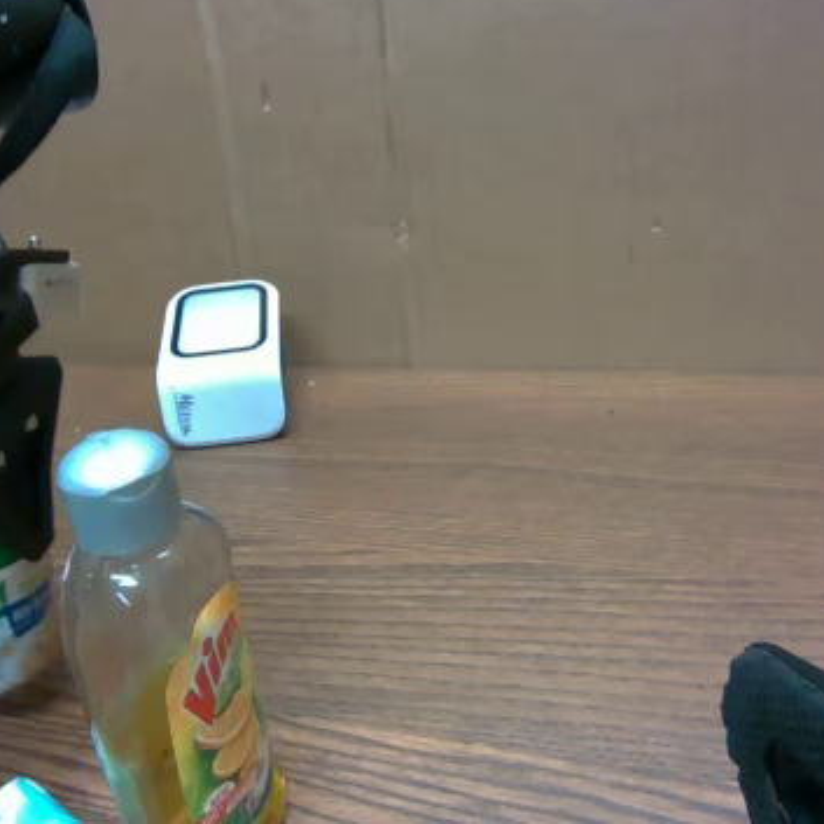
Input: Estimate the left/right move needed to align the gripper with the bottle at pixel 155,638.
[A] right by 60 millimetres
[B] left by 60 millimetres
Output: [B] left by 60 millimetres
Input: what's the forward distance to the bottle at pixel 155,638 from the fingertips along the tool axis
[A] 45 millimetres
[B] 94 millimetres
Output: [B] 94 millimetres
